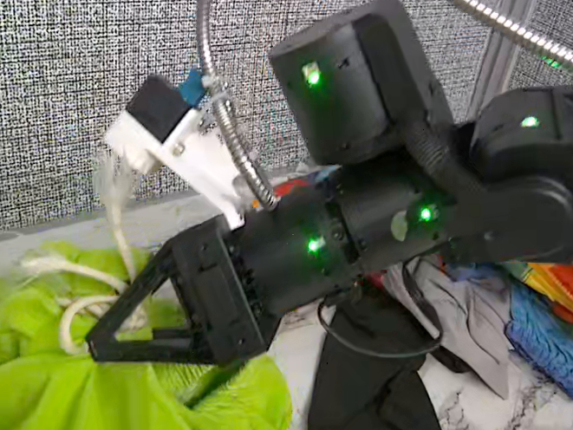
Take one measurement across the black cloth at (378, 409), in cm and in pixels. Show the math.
True size ≈ 10.6 cm
Edges: (306, 427), (429, 397)
Apparent size = √((429 - 306)² + (427 - 397)²) = 127 px
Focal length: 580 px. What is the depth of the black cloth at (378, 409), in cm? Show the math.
Distance from the camera = focal length · true size / apparent size = 580 · 10.6 / 127 = 48.4 cm
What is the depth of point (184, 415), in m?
0.336
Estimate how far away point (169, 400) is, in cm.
32.2
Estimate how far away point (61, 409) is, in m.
0.306
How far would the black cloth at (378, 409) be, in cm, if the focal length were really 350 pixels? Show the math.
Distance from the camera = focal length · true size / apparent size = 350 · 10.6 / 127 = 29.2 cm
